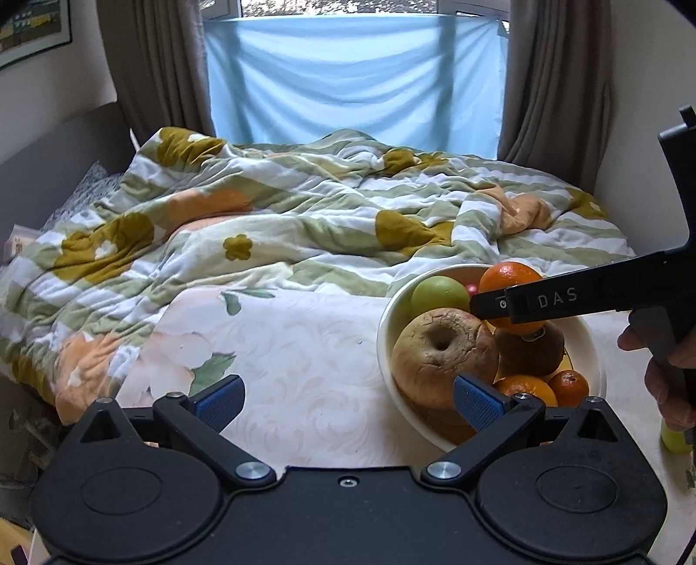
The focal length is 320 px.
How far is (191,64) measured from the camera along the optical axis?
3.024ft

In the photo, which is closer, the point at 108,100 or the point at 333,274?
the point at 333,274

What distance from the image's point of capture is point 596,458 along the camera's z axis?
0.054 meters

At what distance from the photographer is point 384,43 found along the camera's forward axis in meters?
0.998

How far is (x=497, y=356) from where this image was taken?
0.627ft

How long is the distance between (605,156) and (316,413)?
1.398 m

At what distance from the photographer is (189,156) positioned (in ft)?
2.687

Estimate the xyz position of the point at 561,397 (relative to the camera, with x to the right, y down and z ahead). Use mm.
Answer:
(157, 70, 195)

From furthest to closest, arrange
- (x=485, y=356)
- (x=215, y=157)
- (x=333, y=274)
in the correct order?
(x=215, y=157), (x=333, y=274), (x=485, y=356)

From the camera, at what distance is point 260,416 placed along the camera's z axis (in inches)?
9.14

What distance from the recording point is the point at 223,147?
0.822 m

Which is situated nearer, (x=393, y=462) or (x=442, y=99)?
(x=393, y=462)

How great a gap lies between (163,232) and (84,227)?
0.274 metres

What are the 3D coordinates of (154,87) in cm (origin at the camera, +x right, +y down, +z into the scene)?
(-82.4, -92.0, 96.1)

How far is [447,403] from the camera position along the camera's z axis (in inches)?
7.41

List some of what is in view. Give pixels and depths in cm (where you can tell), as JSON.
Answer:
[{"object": "large wrinkled brownish apple", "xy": [444, 352], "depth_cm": 19.1}, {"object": "floral tablecloth", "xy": [296, 348], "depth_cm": 27.9}, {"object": "pale blue sheet", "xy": [357, 78], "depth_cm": 112.5}, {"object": "rumpled striped quilt", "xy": [283, 217], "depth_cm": 67.9}, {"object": "dark brown fruit", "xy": [533, 352], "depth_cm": 21.6}, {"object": "small green fruit", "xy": [674, 439]}]

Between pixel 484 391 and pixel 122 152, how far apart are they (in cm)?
162.9

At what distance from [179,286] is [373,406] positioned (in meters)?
0.534
